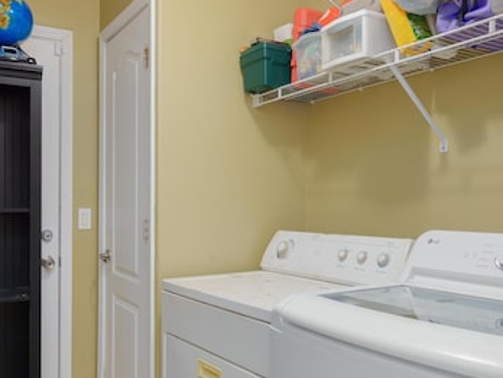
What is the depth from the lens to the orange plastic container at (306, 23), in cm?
205.9
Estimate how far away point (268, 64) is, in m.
2.080
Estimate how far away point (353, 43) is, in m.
1.643
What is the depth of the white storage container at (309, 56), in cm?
193.8
